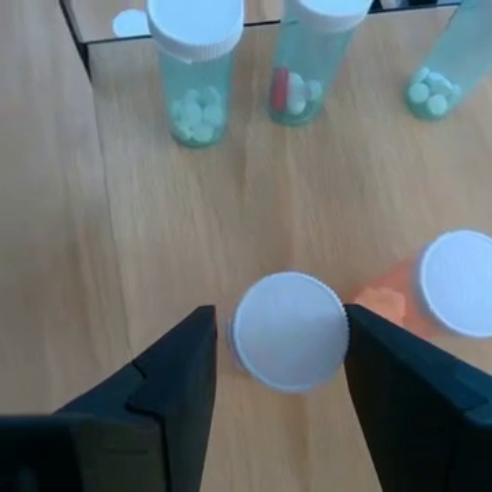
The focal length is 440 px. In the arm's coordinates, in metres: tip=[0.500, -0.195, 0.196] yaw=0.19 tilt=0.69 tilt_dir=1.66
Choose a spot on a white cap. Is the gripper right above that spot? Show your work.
White cap: at (291, 332)
Spot straight below the gripper: (286, 321)
Offset right in the image ≈ -0.001 m
Offset up in the image ≈ -0.004 m
Image right, in the arm's axes = (cos(yaw), sin(yaw)) = (cos(0.19), sin(0.19)) = (0.982, 0.189)
Image up, in the arm's axes = (-sin(yaw), cos(yaw)) = (-0.189, 0.982)
Move = offset right × image right + offset up × image up = -0.001 × (0.982, 0.189) + (-0.004) × (-0.189, 0.982) = (0.000, -0.004) m
Goal = tip + move = (0.500, -0.195) + (0.000, -0.004) = (0.500, -0.199) m
Length of the move = √(0.000² + (-0.004)²) = 0.004 m
Lined up (within 0.02 m)? 0.004 < 0.02, so yes
